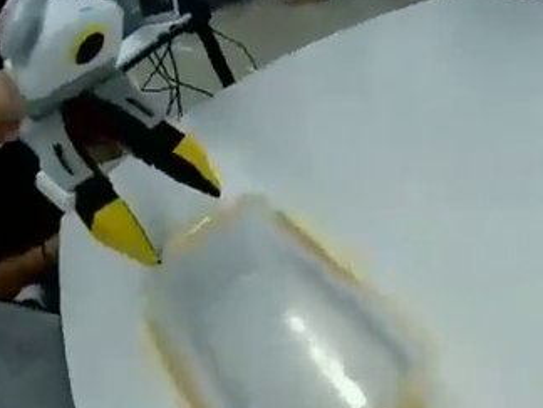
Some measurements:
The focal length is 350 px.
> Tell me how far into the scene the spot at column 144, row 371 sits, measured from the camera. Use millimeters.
around 264 mm
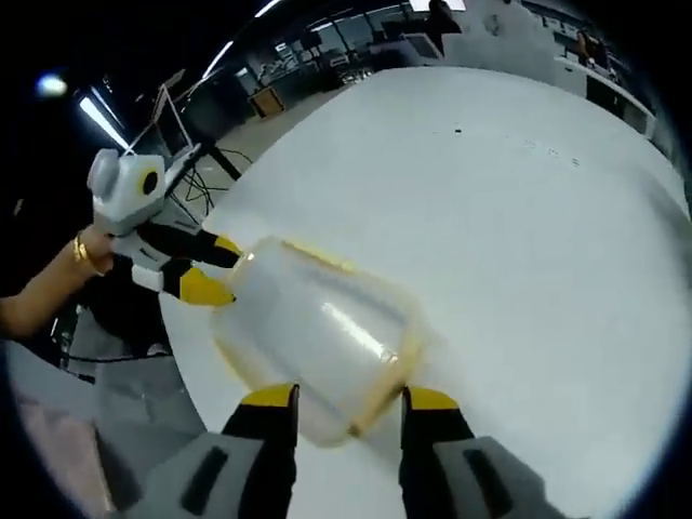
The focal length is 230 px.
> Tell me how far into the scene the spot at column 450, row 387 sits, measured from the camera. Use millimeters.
around 151 mm
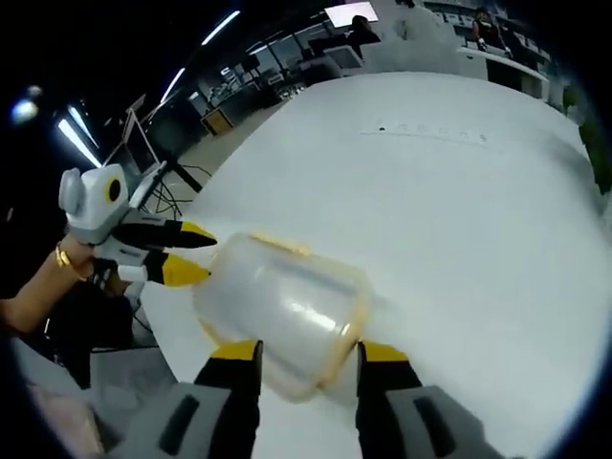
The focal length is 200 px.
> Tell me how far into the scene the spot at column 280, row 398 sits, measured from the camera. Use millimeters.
around 170 mm
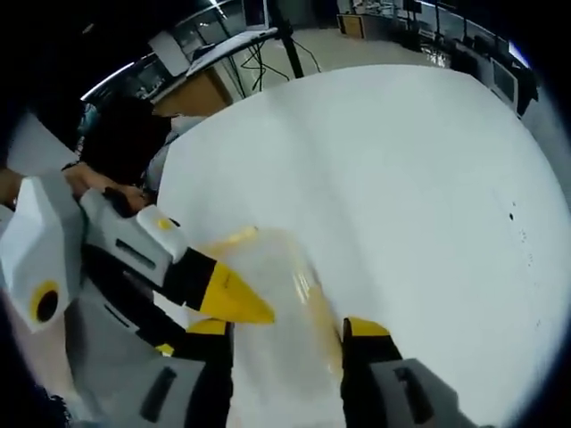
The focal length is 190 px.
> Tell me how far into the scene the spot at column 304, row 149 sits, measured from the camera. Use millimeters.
around 259 mm
